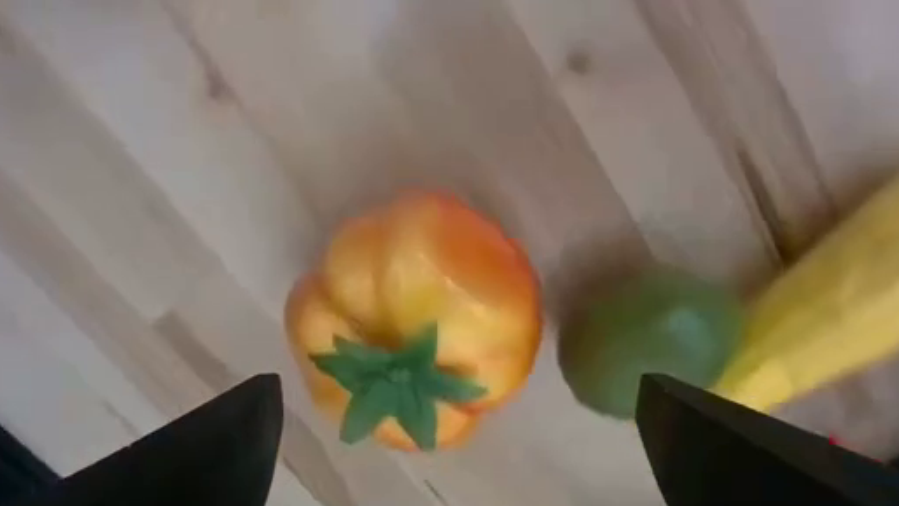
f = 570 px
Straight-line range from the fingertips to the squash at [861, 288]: 0.138 m.
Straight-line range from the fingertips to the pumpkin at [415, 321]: 0.049 m.
